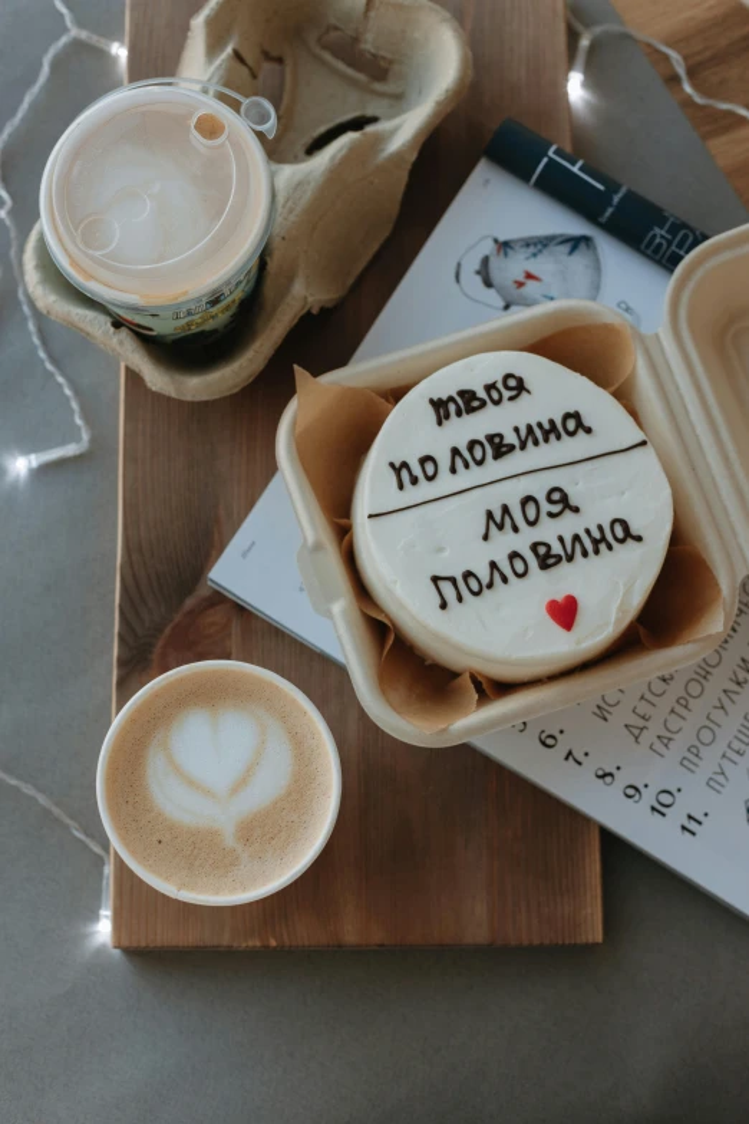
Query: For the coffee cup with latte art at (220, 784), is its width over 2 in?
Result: Yes
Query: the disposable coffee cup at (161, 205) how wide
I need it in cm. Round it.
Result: 9
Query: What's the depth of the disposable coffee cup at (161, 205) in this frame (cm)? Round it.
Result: 51
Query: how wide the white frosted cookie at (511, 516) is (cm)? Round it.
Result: 11
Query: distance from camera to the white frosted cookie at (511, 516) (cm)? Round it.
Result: 51
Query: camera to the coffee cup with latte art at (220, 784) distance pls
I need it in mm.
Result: 540
